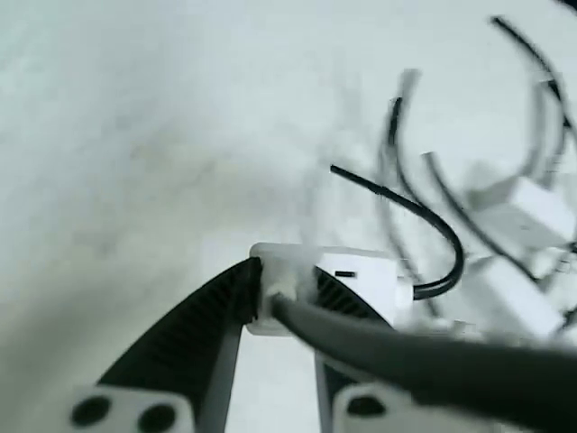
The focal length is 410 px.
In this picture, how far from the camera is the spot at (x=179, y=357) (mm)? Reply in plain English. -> Looks like 90 millimeters.
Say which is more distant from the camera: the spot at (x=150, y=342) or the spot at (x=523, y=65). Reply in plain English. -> I'd go with the spot at (x=523, y=65).
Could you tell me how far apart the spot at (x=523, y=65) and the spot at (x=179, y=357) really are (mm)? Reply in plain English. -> Best guess: 301 millimeters.
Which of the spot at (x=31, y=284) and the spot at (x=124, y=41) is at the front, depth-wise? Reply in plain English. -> The spot at (x=31, y=284) is the nearer one.
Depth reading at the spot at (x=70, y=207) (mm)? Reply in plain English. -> Around 215 millimeters.
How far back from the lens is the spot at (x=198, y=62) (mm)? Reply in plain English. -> 245 millimeters.
